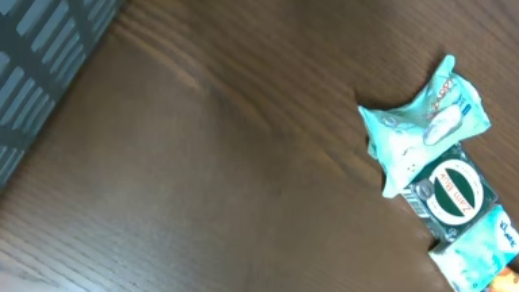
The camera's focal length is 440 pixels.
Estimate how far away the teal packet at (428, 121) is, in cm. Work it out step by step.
Actual span: about 10.6 cm
Opposite edges: (371, 154), (478, 93)
Span in the image = sqrt((478 - 371)^2 + (154 - 93)^2) = 123 px
Distance from the camera = focal length * actual span / span in the image = 440 * 10.6 / 123 = 37.9 cm
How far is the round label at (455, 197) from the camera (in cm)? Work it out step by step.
Actual span: about 5.6 cm
Opposite edges: (455, 160), (455, 225)
Span in the image = 225 - 160 = 65 px
Distance from the camera = focal length * actual span / span in the image = 440 * 5.6 / 65 = 37.9 cm
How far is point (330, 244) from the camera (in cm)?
37.5
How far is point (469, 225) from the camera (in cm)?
37.7
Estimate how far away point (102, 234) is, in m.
0.332
